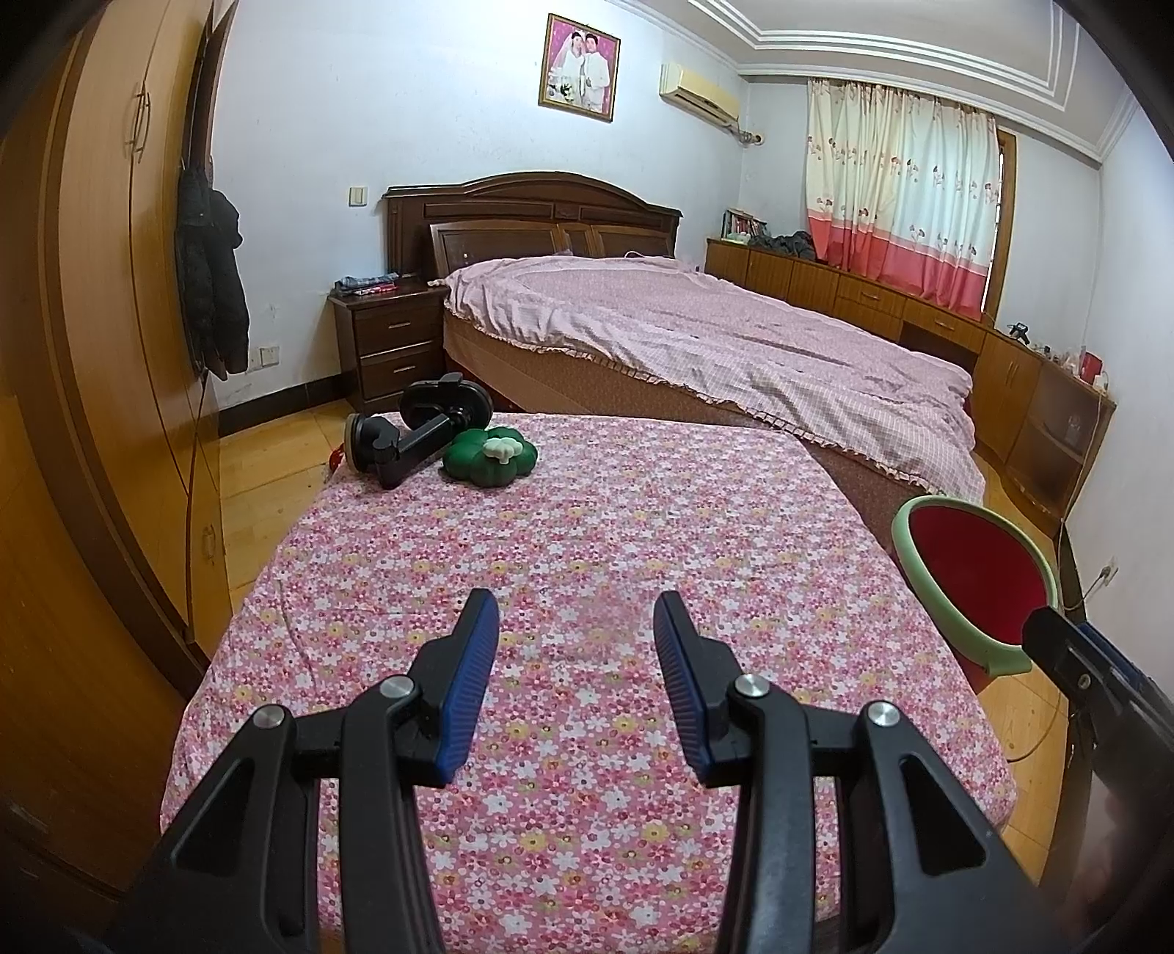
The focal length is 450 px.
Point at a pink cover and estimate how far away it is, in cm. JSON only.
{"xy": [577, 833], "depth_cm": 17.6}
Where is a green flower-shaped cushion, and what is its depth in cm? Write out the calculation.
Location: (486, 459)
Edge pixels: (444, 457), (536, 457)
Span in the image = 536 - 444 = 92 px
True span ≈ 9.3 cm
Distance from the camera = focal length * true span / span in the image = 450 * 9.3 / 92 = 45.5 cm
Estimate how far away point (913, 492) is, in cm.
70.0
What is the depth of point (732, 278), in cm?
316.0
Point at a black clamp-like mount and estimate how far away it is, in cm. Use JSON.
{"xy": [450, 405], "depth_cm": 47.8}
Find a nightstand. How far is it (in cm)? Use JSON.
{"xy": [389, 336], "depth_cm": 162.6}
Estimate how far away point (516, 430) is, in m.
0.534
